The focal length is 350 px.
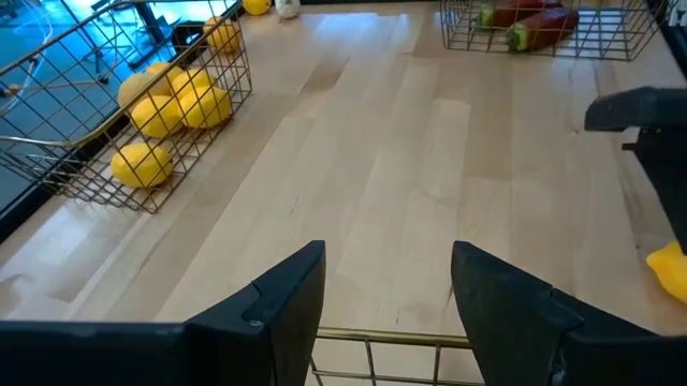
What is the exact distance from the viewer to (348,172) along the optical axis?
380 mm

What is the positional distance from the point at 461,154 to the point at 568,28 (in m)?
0.286

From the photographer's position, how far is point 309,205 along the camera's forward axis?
357 mm

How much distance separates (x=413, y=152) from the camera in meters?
0.385

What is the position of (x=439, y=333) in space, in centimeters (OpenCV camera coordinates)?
(6.8, 10.1, 25.5)

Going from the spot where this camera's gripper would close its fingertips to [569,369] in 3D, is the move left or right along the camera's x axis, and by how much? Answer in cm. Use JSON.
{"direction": "right", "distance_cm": 2.3}

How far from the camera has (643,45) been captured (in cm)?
45.1

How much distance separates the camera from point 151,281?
32.3 centimetres

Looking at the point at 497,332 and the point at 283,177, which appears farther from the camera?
the point at 283,177

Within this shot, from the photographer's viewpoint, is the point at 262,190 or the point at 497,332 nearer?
the point at 497,332

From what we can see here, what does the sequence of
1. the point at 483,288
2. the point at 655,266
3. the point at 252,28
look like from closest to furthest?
the point at 483,288, the point at 655,266, the point at 252,28

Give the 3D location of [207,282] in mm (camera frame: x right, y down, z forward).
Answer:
(-126, 78, 314)

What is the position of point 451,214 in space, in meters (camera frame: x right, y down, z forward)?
(0.098, 0.018, 0.324)

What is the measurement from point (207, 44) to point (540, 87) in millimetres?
549

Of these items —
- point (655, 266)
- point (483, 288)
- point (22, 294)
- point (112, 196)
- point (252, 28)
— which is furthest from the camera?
point (252, 28)

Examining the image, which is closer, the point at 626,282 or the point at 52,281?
the point at 626,282

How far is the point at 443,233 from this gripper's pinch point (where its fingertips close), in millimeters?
219

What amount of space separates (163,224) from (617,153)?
0.472 metres

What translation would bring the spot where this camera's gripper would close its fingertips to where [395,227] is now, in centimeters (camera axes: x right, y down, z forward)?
(3.6, 1.0, 21.5)

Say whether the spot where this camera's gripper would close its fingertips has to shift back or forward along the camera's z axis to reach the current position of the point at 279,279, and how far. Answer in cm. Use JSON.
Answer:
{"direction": "back", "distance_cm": 3.3}

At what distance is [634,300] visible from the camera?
0.253 m

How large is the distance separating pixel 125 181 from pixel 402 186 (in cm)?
30.7

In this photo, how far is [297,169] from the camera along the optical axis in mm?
394

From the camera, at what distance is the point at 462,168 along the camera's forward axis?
36.1 centimetres

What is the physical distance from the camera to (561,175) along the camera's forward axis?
33.6 cm

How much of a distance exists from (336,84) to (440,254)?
0.442 metres

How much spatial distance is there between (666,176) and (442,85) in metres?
0.290
